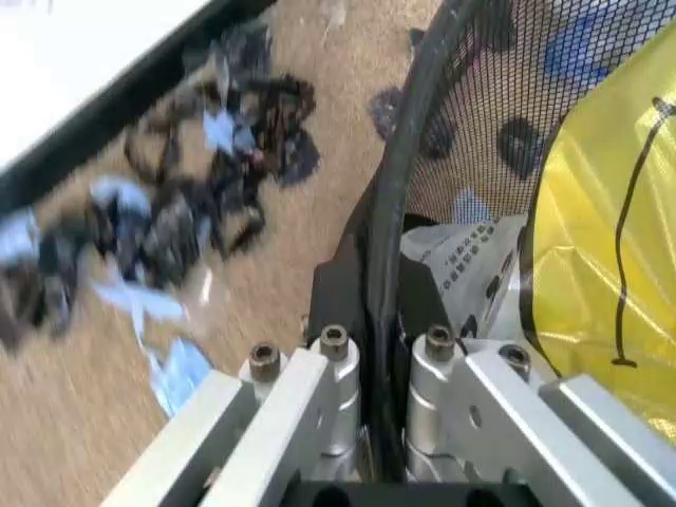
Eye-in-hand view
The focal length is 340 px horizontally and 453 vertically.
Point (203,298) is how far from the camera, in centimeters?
I'd estimate 36.8 cm.

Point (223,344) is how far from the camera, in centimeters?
I'd estimate 36.9 cm.

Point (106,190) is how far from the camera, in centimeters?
I'd estimate 36.2 cm.

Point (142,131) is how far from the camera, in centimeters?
I'd estimate 39.3 cm.

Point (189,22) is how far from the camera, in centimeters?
I'd estimate 37.4 cm.

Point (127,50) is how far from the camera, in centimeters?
I'd estimate 34.3 cm.

